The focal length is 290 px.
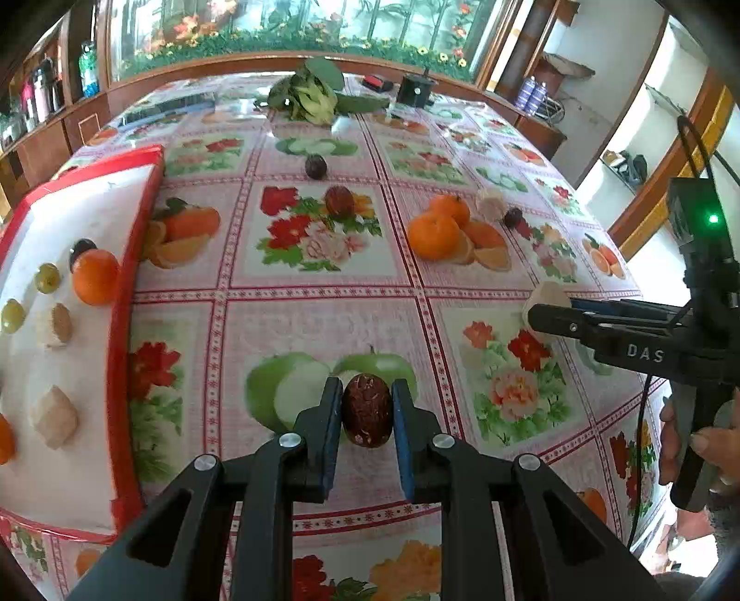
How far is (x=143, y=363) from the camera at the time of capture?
0.382 feet

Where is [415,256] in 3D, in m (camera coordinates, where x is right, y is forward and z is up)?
(0.034, 0.199, 0.040)

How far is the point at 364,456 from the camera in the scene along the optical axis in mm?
121

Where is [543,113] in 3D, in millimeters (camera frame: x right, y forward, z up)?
(959, 1041, 1081)

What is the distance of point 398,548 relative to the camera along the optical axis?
0.097 m

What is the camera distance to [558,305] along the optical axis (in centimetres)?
15.8

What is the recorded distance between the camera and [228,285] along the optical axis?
15.4 cm

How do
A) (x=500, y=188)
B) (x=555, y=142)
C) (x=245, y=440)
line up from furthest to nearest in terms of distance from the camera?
(x=555, y=142), (x=500, y=188), (x=245, y=440)

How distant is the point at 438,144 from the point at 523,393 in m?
0.332

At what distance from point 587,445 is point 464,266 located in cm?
16.6

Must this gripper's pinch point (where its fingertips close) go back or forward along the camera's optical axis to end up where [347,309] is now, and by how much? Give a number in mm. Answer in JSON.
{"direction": "forward", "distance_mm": 32}

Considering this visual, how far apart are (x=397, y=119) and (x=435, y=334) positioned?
1.171 feet

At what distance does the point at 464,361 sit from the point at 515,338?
0.168 ft

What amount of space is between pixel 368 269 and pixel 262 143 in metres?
0.198

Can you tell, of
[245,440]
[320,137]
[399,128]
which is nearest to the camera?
[245,440]

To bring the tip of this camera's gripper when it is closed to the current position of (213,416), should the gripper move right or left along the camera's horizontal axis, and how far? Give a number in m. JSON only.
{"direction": "left", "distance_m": 0.072}

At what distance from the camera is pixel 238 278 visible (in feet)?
0.517

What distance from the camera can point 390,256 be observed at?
19.3cm

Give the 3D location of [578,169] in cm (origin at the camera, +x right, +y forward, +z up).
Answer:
(108.6, 102.4, 73.6)

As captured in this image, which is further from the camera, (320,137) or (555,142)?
(555,142)

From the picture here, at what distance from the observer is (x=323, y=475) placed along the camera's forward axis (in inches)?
2.59

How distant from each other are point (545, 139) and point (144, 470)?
183.1 cm

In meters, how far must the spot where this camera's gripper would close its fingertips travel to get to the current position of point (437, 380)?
0.044

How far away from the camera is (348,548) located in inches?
3.71

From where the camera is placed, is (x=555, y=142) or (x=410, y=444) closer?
(x=410, y=444)

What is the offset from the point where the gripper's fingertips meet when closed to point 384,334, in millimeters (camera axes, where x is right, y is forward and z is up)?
(10, 29, 23)

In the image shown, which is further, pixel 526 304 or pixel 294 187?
pixel 294 187
